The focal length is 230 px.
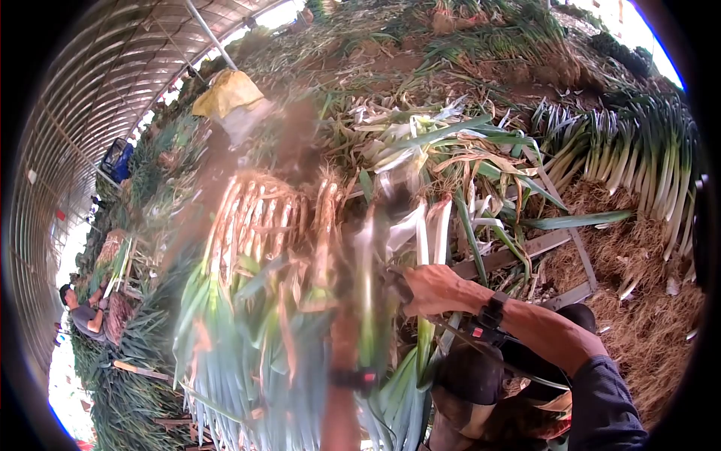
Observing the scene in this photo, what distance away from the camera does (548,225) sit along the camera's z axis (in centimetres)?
47.2

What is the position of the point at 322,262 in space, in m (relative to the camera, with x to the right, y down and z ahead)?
(-0.092, 0.067, 0.560)

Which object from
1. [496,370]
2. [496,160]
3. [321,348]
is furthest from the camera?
[496,160]

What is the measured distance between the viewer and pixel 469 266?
530 millimetres

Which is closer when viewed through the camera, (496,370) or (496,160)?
(496,370)

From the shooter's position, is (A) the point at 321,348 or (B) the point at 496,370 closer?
(B) the point at 496,370

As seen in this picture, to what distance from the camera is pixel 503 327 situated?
0.874 ft

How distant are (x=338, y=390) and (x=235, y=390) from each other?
1.039ft

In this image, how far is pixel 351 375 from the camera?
357 mm

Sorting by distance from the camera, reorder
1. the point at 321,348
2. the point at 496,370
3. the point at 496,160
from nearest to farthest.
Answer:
the point at 496,370 < the point at 321,348 < the point at 496,160

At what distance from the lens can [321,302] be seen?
0.51 m

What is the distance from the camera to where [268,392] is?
0.42m

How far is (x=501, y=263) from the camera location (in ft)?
1.62

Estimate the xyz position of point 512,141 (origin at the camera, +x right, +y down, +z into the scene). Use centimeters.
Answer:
(47.7, -29.2, 56.8)

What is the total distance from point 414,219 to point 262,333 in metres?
0.46

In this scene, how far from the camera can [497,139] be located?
1.985 ft

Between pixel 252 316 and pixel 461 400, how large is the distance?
515mm

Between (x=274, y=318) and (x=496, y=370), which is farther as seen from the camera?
(x=274, y=318)

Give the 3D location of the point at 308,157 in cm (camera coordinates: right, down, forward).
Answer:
(-28.3, -41.9, 119.3)

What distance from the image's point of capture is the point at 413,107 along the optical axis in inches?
40.24

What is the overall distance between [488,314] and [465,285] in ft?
0.20

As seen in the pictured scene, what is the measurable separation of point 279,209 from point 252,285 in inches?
10.69

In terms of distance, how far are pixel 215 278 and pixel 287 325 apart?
9.40 inches
